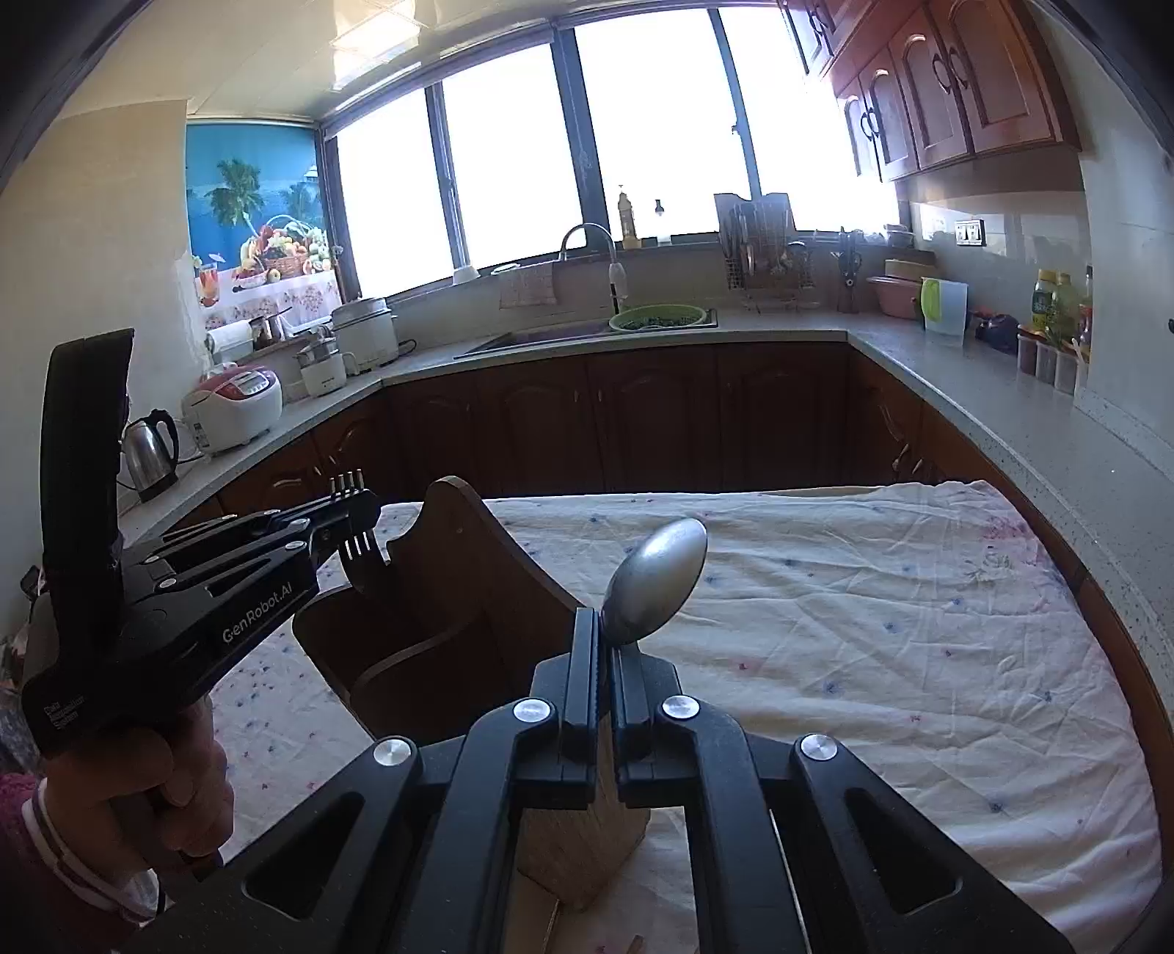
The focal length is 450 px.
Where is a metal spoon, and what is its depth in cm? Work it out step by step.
Location: (657, 580)
Edge pixels: (610, 643), (697, 520)
Span in pixels = √((697 - 610)² + (643 - 520)²) = 151 px
True span ≈ 3.8 cm
Depth = focal length · true span / span in pixels = 450 · 3.8 / 151 = 11.3 cm
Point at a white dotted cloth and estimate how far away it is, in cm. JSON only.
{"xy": [844, 624], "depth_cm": 28.3}
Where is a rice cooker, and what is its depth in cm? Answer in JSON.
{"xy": [235, 404], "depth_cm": 88.4}
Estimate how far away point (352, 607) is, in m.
0.189
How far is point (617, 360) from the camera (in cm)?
117.6
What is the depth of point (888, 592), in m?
0.297
